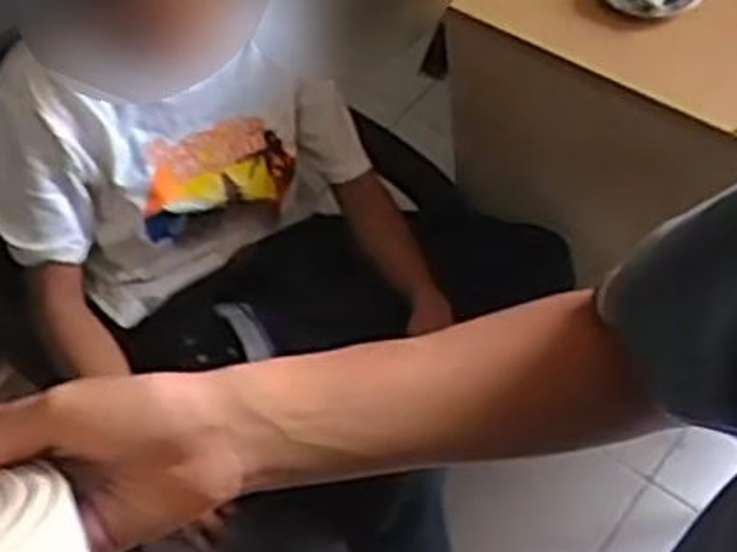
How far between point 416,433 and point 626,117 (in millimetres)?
766

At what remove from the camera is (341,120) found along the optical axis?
135.5 centimetres

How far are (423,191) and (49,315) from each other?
50.9cm

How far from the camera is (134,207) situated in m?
1.23

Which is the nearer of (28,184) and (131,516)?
(131,516)

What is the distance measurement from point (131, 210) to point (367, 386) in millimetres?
843

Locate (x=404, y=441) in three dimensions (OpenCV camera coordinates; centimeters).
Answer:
(1.6, 7.4, 45.6)

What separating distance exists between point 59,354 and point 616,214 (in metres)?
0.71

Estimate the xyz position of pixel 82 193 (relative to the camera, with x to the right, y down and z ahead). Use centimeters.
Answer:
(-33.2, -9.6, 119.6)

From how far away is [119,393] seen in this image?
41.7 cm

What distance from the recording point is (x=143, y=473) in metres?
0.42

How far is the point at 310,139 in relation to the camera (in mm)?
1343

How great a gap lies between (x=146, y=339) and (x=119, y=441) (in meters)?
0.85

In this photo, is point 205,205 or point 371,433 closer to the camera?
point 371,433

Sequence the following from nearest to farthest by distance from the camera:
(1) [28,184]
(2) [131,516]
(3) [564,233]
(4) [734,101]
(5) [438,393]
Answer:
1. (2) [131,516]
2. (5) [438,393]
3. (4) [734,101]
4. (1) [28,184]
5. (3) [564,233]

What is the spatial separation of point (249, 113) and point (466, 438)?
0.88 m

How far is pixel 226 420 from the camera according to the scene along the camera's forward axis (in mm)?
423

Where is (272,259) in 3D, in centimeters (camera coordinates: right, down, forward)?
(-12.7, -2.2, 135.3)

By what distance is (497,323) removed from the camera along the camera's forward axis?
0.49 metres

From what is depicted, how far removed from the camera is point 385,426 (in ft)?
1.48

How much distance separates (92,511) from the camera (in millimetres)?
426

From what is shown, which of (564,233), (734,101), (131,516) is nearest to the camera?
(131,516)

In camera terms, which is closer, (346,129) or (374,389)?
(374,389)
